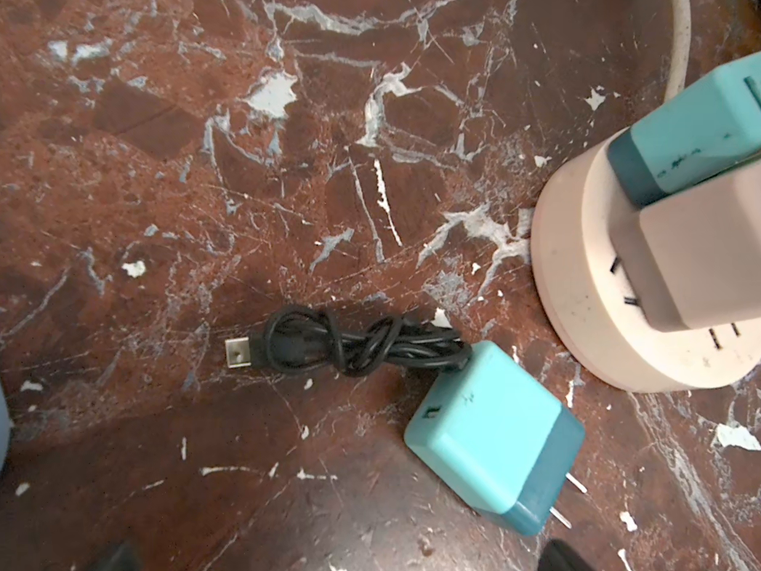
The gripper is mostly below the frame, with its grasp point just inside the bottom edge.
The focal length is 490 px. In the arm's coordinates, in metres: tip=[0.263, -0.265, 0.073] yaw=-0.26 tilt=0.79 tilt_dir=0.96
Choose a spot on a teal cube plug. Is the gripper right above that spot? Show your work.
Teal cube plug: pixel (495, 434)
Spot straight below the gripper: (273, 519)
Offset right in the picture ≈ 0.064 m
Offset up in the picture ≈ 0.023 m
Picture right, in the arm's axes = (cos(yaw), sin(yaw)) = (cos(-0.26), sin(-0.26)) = (0.966, -0.257)
Picture up, in the arm's axes = (-sin(yaw), cos(yaw)) = (0.257, 0.966)
Move = offset right * picture right + offset up * picture up = 0.064 * (0.966, -0.257) + 0.023 * (0.257, 0.966) = (0.068, 0.006) m
New position = tip + move = (0.263, -0.265) + (0.068, 0.006) = (0.331, -0.259) m
Distance to move = sqrt(0.068^2 + 0.006^2) = 0.068 m
Lined up (within 0.02 m)? 0.068 >= 0.02, so no
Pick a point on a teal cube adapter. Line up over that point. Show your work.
Teal cube adapter: pixel (746, 104)
Spot straight below the gripper: (273, 519)
Offset right in the picture ≈ 0.126 m
Offset up in the picture ≈ 0.113 m
Picture right, in the arm's axes = (cos(yaw), sin(yaw)) = (cos(-0.26), sin(-0.26)) = (0.966, -0.257)
Picture up, in the arm's axes = (-sin(yaw), cos(yaw)) = (0.257, 0.966)
Move = offset right * picture right + offset up * picture up = 0.126 * (0.966, -0.257) + 0.113 * (0.257, 0.966) = (0.151, 0.077) m
New position = tip + move = (0.263, -0.265) + (0.151, 0.077) = (0.414, -0.188) m
Distance to move = sqrt(0.151^2 + 0.077^2) = 0.169 m
Lined up before the move (within 0.02 m)? 0.169 >= 0.02, so no
